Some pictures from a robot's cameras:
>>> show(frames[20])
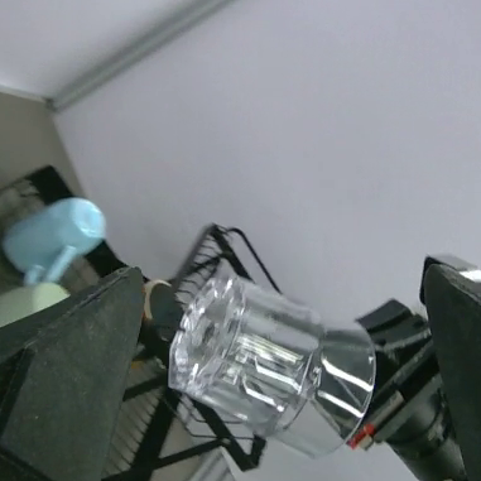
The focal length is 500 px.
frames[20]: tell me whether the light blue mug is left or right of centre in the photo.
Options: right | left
left
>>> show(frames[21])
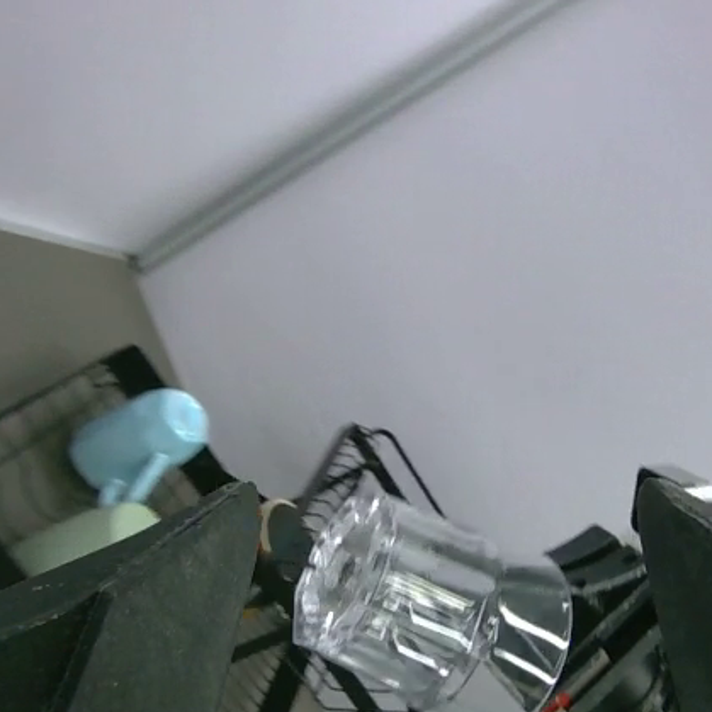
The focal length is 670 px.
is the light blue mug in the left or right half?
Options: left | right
left
